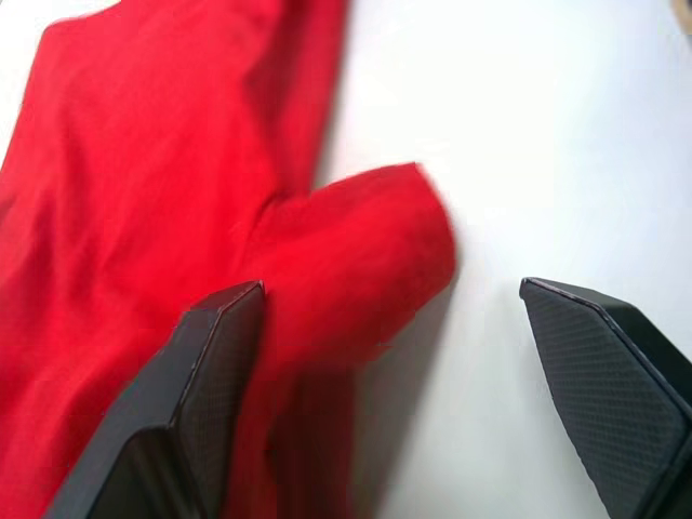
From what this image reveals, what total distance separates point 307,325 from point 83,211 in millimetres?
100

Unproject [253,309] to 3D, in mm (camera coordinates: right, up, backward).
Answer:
(-19, -10, -86)

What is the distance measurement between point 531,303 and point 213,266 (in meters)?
0.08

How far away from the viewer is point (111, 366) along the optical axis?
0.10 meters

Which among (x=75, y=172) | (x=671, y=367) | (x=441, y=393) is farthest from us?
(x=75, y=172)

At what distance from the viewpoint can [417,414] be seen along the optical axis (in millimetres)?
112

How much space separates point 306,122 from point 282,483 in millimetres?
110

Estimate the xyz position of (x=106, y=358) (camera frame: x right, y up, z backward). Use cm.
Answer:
(-5.8, -2.4, -10.3)

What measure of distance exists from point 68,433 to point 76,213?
8.0cm

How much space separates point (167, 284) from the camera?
0.12m

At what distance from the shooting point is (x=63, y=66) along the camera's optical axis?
0.590 feet

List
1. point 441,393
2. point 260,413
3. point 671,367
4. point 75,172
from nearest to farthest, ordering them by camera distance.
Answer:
point 671,367 < point 260,413 < point 441,393 < point 75,172

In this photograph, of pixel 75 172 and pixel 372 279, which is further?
pixel 75 172

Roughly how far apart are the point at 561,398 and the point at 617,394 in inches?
0.74

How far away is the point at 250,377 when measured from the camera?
0.08m

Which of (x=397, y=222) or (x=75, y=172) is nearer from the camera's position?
(x=397, y=222)

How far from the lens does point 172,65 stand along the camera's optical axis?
0.533 ft

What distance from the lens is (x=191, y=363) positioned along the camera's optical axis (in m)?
0.06

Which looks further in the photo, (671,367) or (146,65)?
(146,65)

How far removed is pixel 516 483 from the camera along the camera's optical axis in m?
0.09

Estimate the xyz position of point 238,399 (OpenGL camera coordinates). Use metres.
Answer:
(-0.020, -0.026, -0.079)

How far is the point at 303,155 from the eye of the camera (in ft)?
0.45

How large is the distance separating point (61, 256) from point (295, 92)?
0.10 meters
